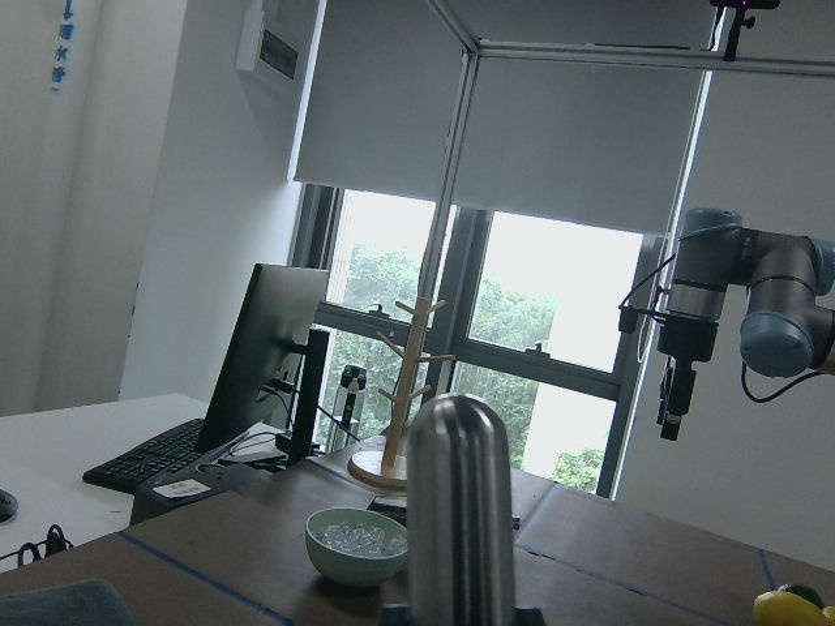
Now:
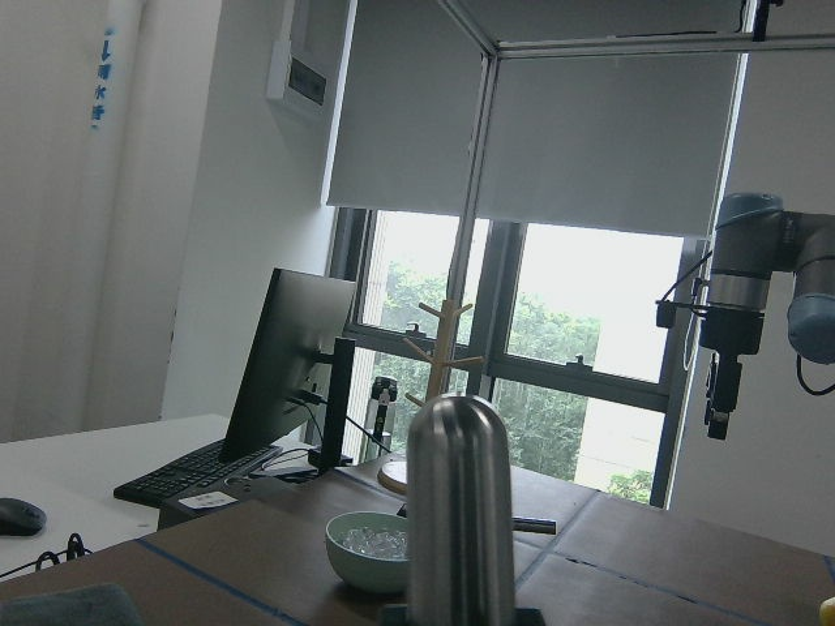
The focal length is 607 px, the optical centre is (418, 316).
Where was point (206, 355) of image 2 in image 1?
[168, 330]
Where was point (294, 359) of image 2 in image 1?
[269, 349]
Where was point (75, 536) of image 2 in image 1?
[54, 528]
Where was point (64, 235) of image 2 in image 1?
[20, 201]
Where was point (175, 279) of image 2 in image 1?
[138, 253]
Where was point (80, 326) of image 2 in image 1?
[35, 296]
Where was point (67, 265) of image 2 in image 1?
[22, 232]
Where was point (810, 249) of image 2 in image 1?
[765, 267]
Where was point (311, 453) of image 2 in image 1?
[278, 437]
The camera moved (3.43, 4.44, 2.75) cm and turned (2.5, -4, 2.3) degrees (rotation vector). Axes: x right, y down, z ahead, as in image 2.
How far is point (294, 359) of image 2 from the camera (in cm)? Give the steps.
Same point in image 1: (269, 349)
Lens distortion: small
Corrected for the turn = (269, 349) rotated by (-2.5, 4, -2.3) degrees = (315, 380)
Disparity in x = 315 - 294 = 21 px
Pixels from centre = 315 - 418 = -103 px
Depth = (focal length * move right - pixels from centre * move ahead) / disparity = (607 * 3.43 - (-103) * 2.75) / 21 = (2082.01 - (-283.25)) / 21 = 2365.26 / 21 = 112.6 cm
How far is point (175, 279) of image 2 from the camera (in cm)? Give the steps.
Same point in image 1: (138, 253)
Lens distortion: small
Corrected for the turn = (138, 253) rotated by (-2.5, 4, -2.3) degrees = (187, 291)
Disparity in x = 187 - 175 = 12 px
Pixels from centre = 187 - 418 = -231 px
Depth = (focal length * move right - pixels from centre * move ahead) / disparity = (607 * 3.43 - (-231) * 2.75) / 12 = (2082.01 - (-635.25)) / 12 = 2717.26 / 12 = 226.4 cm
